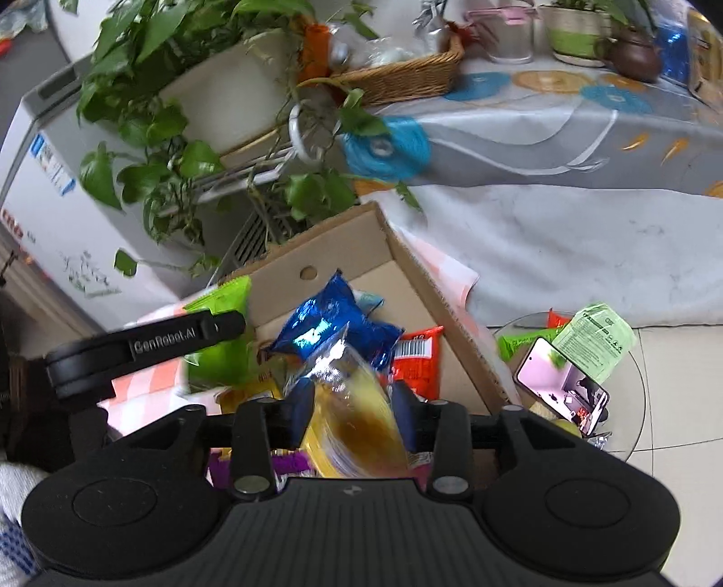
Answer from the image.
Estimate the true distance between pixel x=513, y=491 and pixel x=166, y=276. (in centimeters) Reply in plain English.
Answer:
It's about 58.4 centimetres.
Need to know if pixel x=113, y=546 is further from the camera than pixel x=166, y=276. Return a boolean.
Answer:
false
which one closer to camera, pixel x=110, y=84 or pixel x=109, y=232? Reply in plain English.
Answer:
Pixel x=110, y=84, it seems.
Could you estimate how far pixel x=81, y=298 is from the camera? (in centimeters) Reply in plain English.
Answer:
67.7 centimetres, roughly.
